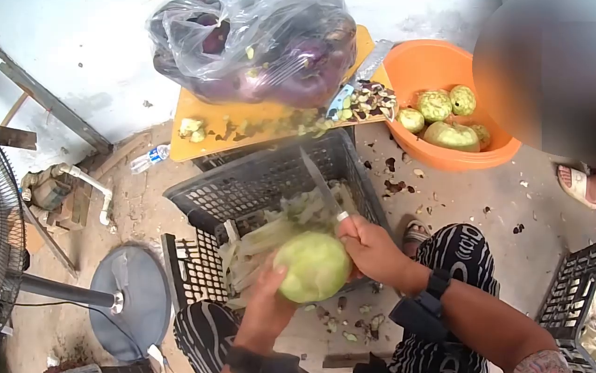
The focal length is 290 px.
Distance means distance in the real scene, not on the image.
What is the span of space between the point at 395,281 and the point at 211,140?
0.562m

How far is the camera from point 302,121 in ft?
2.156

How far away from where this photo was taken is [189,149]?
71.0cm

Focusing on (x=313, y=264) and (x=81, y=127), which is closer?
(x=313, y=264)

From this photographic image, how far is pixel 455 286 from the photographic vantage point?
29.0 centimetres

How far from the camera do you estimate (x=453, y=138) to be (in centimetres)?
74.0

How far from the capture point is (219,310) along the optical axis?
418 mm

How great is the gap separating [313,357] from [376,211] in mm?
458

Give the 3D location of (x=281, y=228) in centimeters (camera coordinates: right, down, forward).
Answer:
(-4.7, 12.1, 81.8)

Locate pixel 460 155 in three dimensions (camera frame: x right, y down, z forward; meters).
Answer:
(0.412, -0.094, 0.651)

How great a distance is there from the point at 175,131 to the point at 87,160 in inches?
34.42

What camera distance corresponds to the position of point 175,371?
707 mm

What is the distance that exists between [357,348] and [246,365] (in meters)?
0.469

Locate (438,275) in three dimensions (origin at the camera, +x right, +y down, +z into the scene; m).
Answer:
(0.170, 0.101, 0.303)

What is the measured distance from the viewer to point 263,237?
0.811m

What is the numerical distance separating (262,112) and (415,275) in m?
0.548

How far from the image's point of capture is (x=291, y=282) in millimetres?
355

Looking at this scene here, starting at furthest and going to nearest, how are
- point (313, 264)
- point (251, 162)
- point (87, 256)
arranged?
point (87, 256) > point (251, 162) > point (313, 264)

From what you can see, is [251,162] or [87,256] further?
[87,256]

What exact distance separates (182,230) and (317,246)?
0.715m

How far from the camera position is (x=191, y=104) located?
78.0 centimetres

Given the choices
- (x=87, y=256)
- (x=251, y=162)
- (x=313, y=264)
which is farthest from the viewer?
(x=87, y=256)
